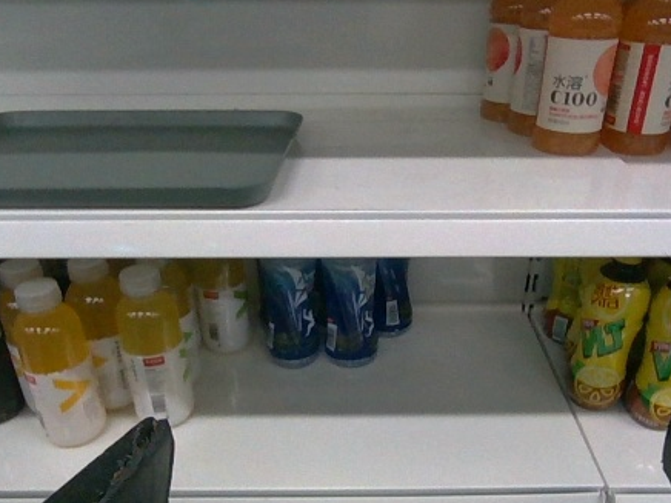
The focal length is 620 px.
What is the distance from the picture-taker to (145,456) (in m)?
0.085

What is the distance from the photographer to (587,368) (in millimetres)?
693

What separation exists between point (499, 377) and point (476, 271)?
18.3 centimetres

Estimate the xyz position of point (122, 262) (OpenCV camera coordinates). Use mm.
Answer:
(-236, 12, 694)

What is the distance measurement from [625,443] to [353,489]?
1.019 ft

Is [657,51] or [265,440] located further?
[265,440]

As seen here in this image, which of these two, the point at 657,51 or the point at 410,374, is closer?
the point at 657,51

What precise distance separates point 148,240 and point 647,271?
0.516m

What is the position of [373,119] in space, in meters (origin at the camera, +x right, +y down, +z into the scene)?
(0.046, -0.157, 0.746)

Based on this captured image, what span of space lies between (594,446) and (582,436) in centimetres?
2.0

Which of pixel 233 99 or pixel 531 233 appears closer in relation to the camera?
pixel 531 233

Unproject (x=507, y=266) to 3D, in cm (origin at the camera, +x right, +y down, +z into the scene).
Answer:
(25.2, 2.2, 89.7)

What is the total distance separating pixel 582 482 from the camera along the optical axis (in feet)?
2.009

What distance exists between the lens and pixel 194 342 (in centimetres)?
72.5

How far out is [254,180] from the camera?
534 millimetres

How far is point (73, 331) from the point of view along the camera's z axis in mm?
637

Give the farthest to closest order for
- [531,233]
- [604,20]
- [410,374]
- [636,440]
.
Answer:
[410,374]
[636,440]
[604,20]
[531,233]

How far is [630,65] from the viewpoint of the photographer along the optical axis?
0.586 metres

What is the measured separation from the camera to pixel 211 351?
839 mm

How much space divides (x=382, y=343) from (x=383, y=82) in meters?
0.345

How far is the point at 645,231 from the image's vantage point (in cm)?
46.5

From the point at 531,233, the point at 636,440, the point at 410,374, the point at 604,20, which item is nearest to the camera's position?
the point at 531,233

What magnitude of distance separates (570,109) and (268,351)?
1.586ft
